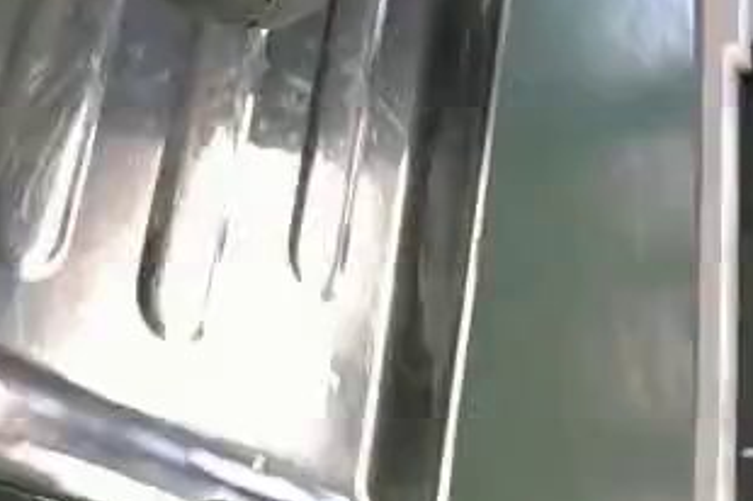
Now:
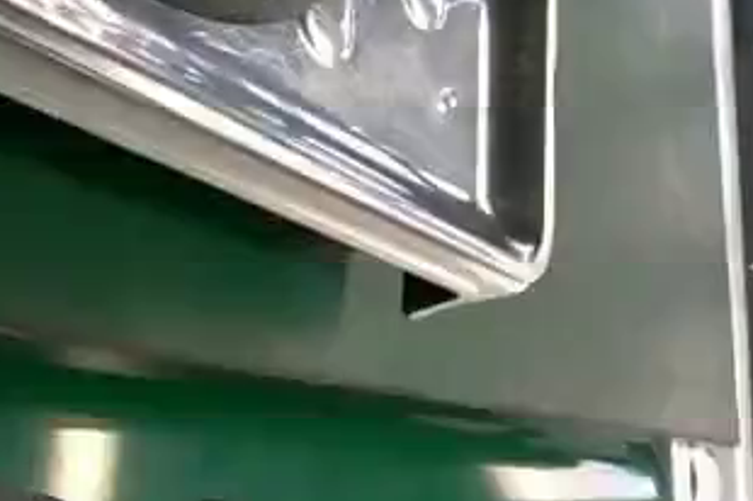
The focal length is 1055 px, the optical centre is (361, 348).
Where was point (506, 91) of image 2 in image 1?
[418, 361]
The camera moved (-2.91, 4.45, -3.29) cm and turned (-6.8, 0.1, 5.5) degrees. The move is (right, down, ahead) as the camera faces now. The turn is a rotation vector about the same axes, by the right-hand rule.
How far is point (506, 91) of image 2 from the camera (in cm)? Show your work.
Match in image 1: (418, 361)
Lens distortion: small
Without the rotation = (418, 361) rotated by (6.8, -0.1, -5.5) degrees = (411, 230)
Disparity in y = 230 - 91 = 139 px
Pixels from centre = 230 - 348 = -118 px
Depth = (focal length · move down - pixels from centre · move ahead) / disparity = (1055 · 4.45 - (-118) · (-3.29)) / 139 = (4694.75 - 388.22) / 139 = 4306.53 / 139 = 31.0 cm
